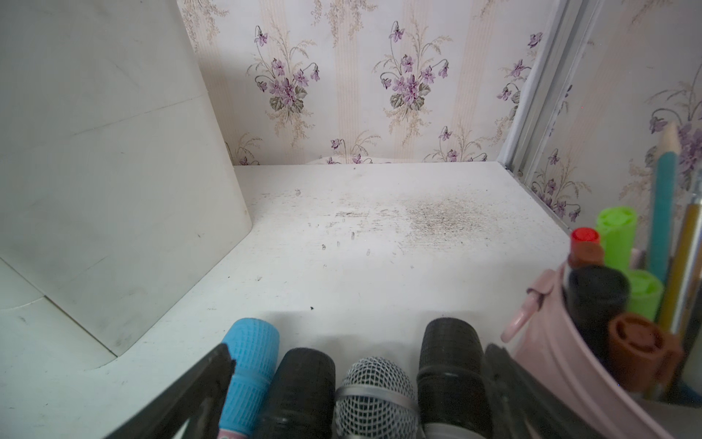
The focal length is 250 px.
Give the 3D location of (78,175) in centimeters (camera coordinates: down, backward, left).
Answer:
(-2.6, -16.1, 18.0)

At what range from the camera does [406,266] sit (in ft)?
0.876

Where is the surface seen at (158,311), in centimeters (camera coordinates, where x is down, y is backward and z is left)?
(8.0, -22.6, 18.0)

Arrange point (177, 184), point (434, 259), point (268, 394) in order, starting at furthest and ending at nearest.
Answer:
point (434, 259), point (177, 184), point (268, 394)

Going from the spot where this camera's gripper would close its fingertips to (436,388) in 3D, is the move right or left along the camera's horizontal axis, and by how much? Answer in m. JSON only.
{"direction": "right", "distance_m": 0.049}

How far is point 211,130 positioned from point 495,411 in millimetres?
286

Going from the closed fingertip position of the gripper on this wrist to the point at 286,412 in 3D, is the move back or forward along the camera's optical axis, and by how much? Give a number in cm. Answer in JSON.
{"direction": "forward", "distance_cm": 4.1}

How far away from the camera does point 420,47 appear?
40.4cm

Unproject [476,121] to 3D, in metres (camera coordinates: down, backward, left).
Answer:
(-0.168, -0.461, -0.230)

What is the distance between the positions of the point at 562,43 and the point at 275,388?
0.550 m

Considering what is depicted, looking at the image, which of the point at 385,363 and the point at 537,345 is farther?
the point at 385,363

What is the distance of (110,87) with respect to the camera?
6.58 inches

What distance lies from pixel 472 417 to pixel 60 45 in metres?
0.305

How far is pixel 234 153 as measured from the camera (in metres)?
0.496

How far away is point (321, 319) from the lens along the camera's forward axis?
22.3 cm

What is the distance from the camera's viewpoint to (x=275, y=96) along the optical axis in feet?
1.456

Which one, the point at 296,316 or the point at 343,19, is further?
the point at 343,19

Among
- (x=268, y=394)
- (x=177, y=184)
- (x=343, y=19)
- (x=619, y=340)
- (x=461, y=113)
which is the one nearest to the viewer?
(x=619, y=340)

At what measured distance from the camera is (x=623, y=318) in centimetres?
8.1

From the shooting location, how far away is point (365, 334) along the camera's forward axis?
211 millimetres

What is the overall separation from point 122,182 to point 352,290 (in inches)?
8.08

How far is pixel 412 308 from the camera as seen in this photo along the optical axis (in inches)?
9.01

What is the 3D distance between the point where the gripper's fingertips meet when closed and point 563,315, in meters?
0.083

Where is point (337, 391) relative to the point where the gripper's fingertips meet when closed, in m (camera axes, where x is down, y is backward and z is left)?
(0.048, -0.054, 0.010)

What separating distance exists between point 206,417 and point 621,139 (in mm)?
465

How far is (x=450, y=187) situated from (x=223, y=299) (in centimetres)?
33.9

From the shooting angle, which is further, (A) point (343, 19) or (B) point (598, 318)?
(A) point (343, 19)
